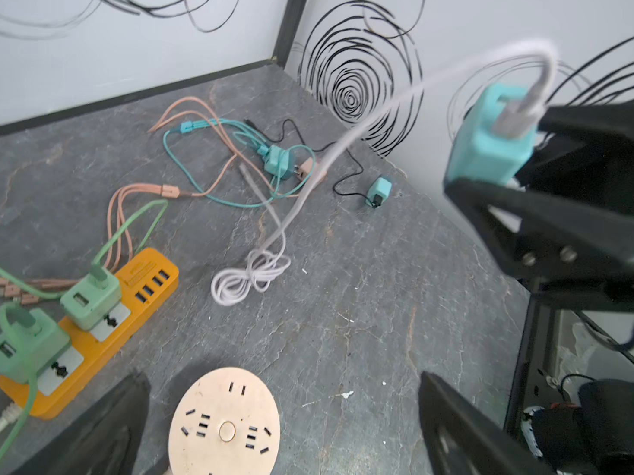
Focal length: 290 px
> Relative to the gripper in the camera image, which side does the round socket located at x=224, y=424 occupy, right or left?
left
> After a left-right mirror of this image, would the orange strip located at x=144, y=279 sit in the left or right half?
right
